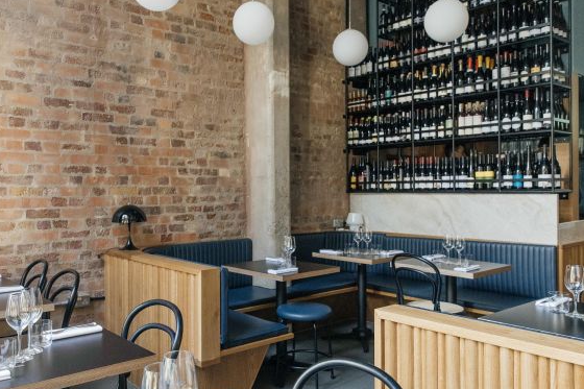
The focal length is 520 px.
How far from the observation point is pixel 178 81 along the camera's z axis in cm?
518

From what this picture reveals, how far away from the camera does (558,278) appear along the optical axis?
4987 millimetres

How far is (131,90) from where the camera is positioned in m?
4.80

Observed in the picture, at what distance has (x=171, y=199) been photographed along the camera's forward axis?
16.7 feet

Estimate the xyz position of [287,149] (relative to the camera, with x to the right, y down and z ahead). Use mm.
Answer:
(-54, -483, 5646)

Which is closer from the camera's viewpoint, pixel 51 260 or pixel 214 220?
pixel 51 260

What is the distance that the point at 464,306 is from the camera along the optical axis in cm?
503

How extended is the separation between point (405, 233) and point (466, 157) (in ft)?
3.64

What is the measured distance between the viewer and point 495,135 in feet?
18.3

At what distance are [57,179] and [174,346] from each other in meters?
2.56

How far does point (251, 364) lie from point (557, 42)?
4.54 m

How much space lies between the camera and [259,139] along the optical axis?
561cm

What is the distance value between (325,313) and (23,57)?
3200 mm

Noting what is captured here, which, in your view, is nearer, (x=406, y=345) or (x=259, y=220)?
(x=406, y=345)

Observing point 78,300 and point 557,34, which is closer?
point 78,300

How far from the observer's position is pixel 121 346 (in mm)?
2214

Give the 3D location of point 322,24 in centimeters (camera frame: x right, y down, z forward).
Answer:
(38, -215, 667)

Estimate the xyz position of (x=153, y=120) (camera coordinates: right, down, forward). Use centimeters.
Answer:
(-133, -71, 496)

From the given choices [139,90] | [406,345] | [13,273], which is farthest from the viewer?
[139,90]

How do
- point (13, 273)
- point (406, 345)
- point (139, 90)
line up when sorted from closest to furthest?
1. point (406, 345)
2. point (13, 273)
3. point (139, 90)

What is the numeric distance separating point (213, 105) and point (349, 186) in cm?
225

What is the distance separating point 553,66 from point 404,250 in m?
2.41

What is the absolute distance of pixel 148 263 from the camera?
388 centimetres
